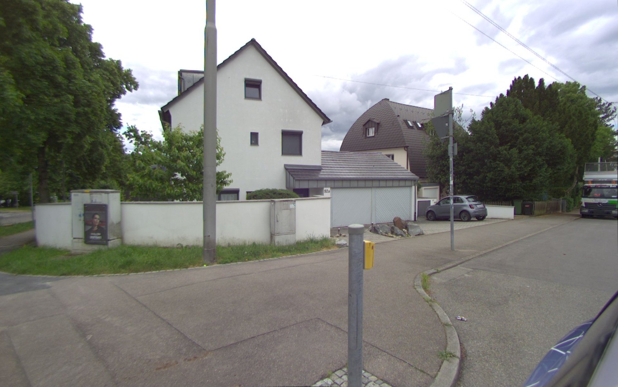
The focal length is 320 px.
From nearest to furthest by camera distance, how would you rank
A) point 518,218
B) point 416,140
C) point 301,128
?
point 301,128, point 518,218, point 416,140

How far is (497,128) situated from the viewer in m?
22.4

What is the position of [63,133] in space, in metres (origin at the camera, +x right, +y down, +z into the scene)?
(-10.17, -2.30, 13.44)

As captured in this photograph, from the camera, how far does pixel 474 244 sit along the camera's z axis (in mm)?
9165

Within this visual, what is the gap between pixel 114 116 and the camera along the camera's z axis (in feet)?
85.3

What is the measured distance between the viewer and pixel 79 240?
7521 millimetres

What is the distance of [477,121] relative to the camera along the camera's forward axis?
24.0 meters

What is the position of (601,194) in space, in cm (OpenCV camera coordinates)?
(2176, 34, 2344)

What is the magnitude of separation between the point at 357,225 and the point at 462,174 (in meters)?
11.9

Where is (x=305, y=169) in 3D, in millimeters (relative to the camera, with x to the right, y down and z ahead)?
(20, -1059, 17210)

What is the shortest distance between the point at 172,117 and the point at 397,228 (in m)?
11.2

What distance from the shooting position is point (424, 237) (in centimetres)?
1027

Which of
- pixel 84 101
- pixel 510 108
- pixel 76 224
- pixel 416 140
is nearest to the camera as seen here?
pixel 76 224

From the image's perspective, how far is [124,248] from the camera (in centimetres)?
675

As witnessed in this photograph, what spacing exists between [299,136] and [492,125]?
14663mm

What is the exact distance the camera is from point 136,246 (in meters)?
7.29

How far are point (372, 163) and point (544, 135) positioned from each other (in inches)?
469

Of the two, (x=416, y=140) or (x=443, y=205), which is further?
(x=416, y=140)

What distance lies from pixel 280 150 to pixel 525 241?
11349mm

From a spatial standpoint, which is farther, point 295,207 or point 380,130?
point 380,130

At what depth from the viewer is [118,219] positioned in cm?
752

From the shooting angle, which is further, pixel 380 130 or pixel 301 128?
pixel 380 130

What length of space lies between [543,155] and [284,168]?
17617 millimetres
